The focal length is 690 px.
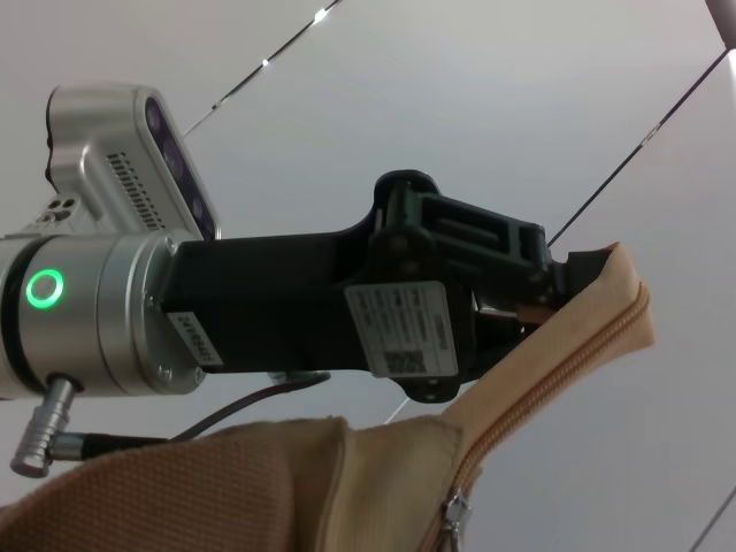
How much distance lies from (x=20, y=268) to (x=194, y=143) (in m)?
0.396

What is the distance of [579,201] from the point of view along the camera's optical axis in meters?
0.892

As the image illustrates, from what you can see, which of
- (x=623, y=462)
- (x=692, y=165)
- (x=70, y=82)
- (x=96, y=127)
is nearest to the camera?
(x=96, y=127)

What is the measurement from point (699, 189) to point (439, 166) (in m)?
0.335

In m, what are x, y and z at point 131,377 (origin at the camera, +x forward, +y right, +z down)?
(0.325, -0.113, 0.047)

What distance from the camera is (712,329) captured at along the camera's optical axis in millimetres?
816

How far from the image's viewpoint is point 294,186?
74.1 cm

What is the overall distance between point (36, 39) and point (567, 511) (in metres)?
0.685

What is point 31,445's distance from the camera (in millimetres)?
306

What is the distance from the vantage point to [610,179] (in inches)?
34.76

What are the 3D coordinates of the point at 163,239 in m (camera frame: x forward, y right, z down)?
(0.325, -0.099, -0.018)

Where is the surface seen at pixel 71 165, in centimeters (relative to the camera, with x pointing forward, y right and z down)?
(36.9, -16.0, -5.9)

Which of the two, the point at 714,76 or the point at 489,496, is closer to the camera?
the point at 489,496

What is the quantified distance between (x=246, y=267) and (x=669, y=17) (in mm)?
806

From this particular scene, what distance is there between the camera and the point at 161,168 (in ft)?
1.289

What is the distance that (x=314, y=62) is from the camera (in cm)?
72.7

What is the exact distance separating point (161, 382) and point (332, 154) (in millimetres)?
463

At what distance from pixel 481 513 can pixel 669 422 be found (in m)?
0.241

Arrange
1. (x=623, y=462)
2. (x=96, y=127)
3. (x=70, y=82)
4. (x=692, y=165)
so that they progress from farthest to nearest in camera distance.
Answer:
(x=692, y=165) > (x=623, y=462) > (x=70, y=82) > (x=96, y=127)

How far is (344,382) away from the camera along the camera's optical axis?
0.803 meters

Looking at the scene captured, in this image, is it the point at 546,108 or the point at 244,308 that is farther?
the point at 546,108

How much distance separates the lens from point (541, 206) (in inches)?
34.37

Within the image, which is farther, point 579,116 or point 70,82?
point 579,116
